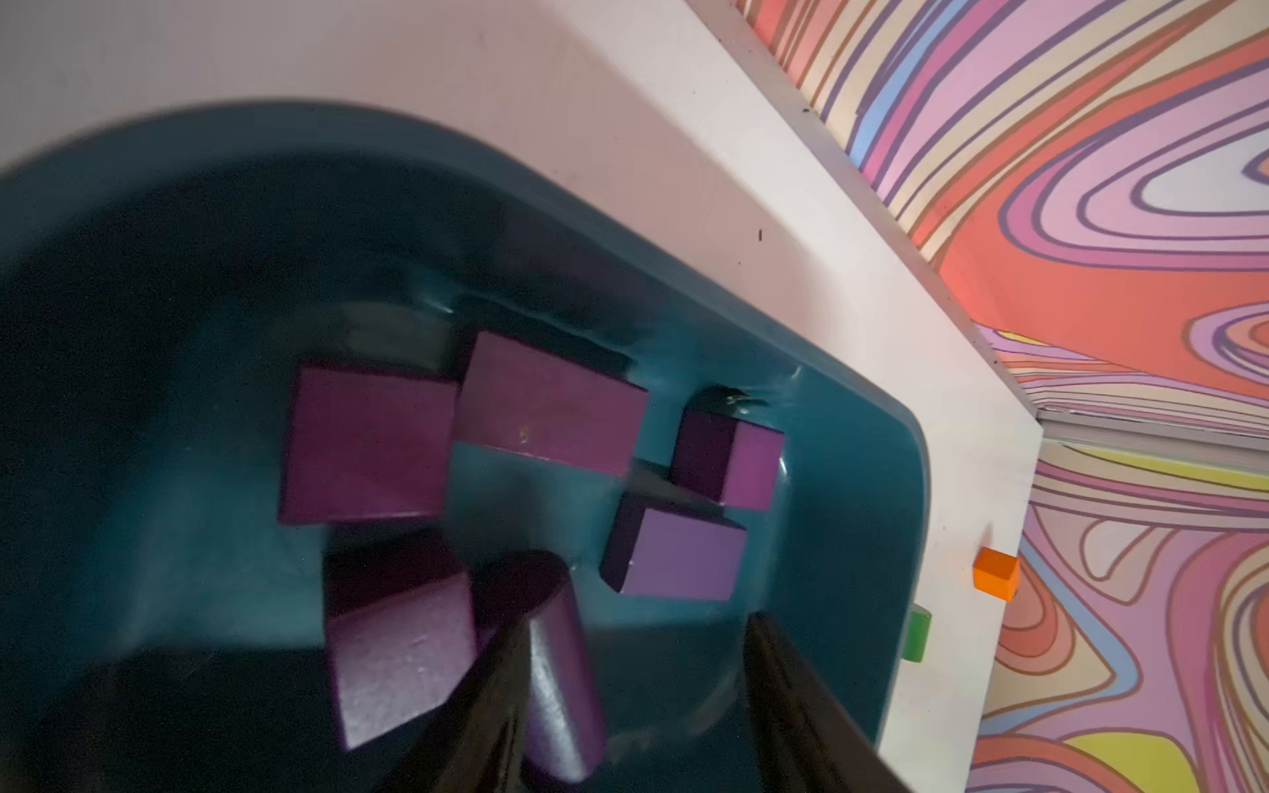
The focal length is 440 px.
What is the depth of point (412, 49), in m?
0.110
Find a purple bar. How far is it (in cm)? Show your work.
Pixel: (539, 408)
Edges: (536, 457), (566, 361)
Size in the image = √((566 − 536)² + (457 − 361)²) = 101 px
True size ≈ 2.7 cm
Distance from the camera = focal length × true size ÷ size in the image = 440 × 2.7 ÷ 101 = 11.8 cm
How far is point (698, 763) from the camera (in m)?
0.184
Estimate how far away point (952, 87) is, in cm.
21.0
